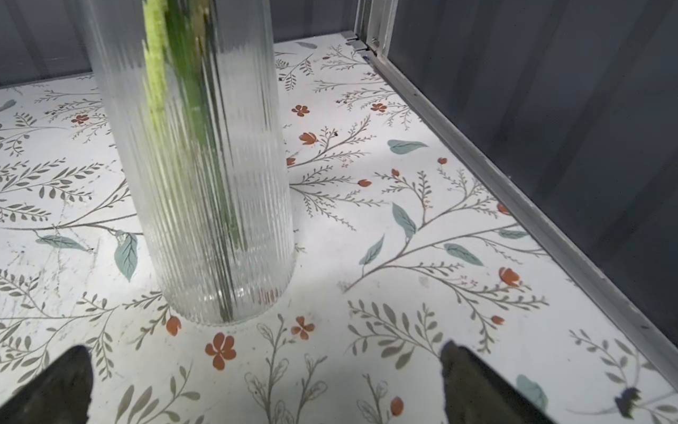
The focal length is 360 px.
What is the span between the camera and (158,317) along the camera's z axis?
0.20 metres

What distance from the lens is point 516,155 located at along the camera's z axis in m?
0.35

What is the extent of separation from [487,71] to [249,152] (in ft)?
0.95

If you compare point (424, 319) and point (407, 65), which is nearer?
point (424, 319)

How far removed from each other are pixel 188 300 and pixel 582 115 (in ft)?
0.96

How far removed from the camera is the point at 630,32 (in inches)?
9.65

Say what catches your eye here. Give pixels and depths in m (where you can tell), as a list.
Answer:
- glass vase [214, 182]
- stems [158, 73]: 0.106 m

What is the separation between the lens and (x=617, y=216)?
0.29m

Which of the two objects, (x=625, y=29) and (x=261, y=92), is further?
(x=625, y=29)

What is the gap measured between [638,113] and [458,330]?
0.17 metres

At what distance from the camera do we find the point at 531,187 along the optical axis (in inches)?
13.49

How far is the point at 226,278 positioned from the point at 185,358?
48 millimetres

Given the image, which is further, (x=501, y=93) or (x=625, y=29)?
(x=501, y=93)

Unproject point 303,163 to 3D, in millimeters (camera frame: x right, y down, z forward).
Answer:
(-31, -38, 288)

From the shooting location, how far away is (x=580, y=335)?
22.9cm

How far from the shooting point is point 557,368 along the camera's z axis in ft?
0.71

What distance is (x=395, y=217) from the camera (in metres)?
0.26

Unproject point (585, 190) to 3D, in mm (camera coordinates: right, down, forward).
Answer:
(175, -18, 301)
